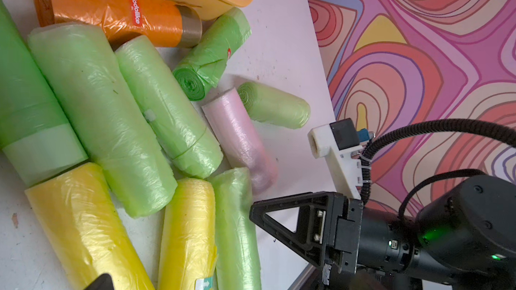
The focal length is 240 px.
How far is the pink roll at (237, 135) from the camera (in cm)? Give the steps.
Actual span ≈ 12.7 cm
Opposite edges: (216, 98), (267, 188)
Apparent span = √((267 − 216)² + (188 − 98)²) = 103 px
Depth = focal length × actual span / apparent span = 240 × 12.7 / 103 = 29.6 cm
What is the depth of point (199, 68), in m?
0.265
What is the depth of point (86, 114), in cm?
17.8
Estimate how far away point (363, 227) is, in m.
0.240
